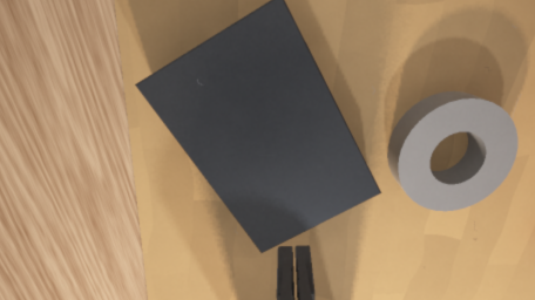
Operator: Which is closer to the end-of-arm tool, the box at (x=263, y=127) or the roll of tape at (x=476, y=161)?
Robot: box
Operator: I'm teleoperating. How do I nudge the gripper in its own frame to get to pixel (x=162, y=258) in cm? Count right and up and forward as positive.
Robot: (-8.5, -6.3, 8.1)
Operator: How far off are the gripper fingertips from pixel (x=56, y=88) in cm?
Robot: 15.5
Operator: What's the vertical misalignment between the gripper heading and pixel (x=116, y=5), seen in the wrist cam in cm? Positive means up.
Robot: 8.9
